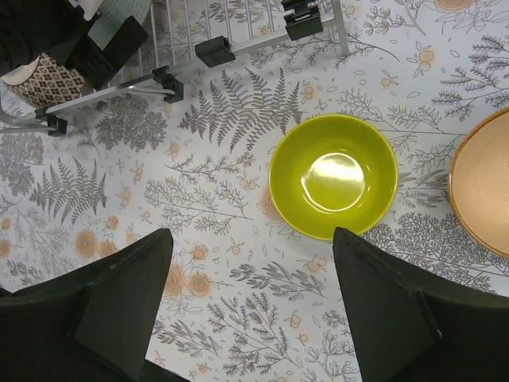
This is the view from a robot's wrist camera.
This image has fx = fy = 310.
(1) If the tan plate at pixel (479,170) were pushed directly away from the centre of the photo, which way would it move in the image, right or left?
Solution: right
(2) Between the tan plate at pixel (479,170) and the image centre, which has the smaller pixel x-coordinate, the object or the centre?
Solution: the centre
